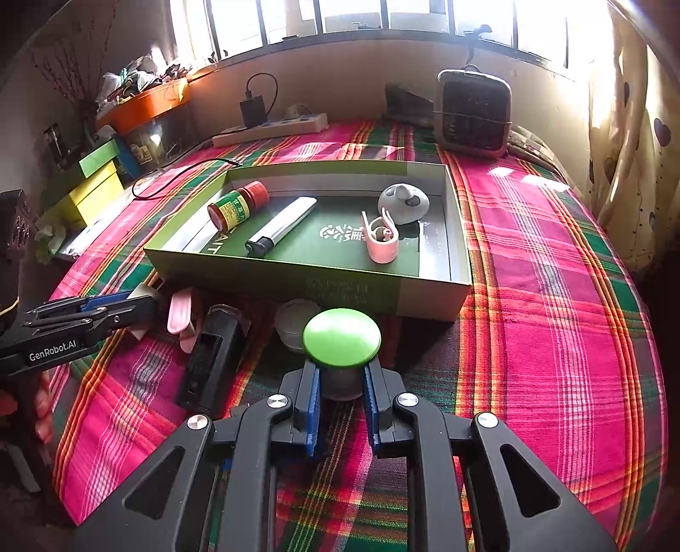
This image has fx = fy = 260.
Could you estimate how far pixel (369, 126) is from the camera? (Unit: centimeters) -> 44.7 cm.
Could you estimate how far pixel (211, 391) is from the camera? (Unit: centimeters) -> 11.6 cm.
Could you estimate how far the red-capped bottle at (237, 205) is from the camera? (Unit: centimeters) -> 22.0 cm.
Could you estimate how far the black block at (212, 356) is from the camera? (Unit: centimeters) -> 12.4 cm.
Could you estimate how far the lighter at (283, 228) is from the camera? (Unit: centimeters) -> 20.9 cm.
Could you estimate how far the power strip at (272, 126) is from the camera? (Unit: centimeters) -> 44.3 cm.
